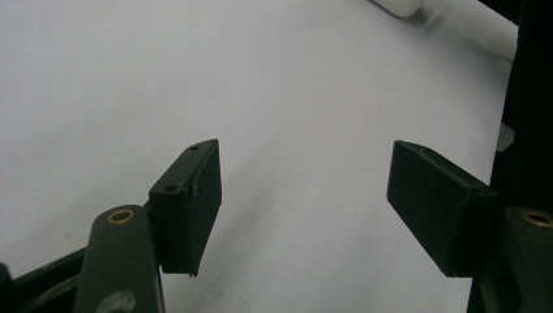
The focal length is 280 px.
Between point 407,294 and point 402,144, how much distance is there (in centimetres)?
10.3

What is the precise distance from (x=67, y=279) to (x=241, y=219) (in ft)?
0.320

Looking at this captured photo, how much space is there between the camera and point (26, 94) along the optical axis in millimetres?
153

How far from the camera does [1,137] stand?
0.138 meters

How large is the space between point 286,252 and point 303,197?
35 millimetres

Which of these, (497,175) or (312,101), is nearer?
(312,101)

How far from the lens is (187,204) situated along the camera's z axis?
7.0 cm

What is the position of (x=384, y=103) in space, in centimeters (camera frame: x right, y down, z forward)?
(9.2, -4.5, 24.1)

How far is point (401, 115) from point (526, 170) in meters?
0.123

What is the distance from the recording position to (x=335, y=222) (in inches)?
6.64

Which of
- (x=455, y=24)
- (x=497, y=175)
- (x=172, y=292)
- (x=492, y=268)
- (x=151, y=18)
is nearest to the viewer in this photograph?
(x=492, y=268)

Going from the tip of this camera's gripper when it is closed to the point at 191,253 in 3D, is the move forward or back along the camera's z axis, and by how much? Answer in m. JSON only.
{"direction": "back", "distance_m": 0.039}

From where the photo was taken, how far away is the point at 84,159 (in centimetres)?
14.4

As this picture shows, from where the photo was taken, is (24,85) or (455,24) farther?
(455,24)

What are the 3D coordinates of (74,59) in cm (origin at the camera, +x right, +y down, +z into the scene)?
(-12.5, -6.0, 17.4)

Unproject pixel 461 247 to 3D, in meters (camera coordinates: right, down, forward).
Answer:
(0.049, 0.024, 0.075)

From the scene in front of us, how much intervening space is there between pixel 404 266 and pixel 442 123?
14.7 cm

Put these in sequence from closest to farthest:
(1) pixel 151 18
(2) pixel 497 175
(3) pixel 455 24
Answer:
(1) pixel 151 18 < (2) pixel 497 175 < (3) pixel 455 24

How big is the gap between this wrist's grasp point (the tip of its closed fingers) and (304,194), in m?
0.064

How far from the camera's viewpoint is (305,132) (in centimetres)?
19.9

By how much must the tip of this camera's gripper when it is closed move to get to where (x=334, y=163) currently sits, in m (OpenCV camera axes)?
(0.029, 0.003, 0.080)

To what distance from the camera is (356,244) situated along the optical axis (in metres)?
0.165

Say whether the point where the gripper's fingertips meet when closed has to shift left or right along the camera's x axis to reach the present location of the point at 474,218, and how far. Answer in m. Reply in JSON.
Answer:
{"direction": "right", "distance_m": 0.041}

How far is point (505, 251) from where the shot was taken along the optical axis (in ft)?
0.212

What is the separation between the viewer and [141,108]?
0.170m

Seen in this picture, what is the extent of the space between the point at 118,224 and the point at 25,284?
1.8 cm
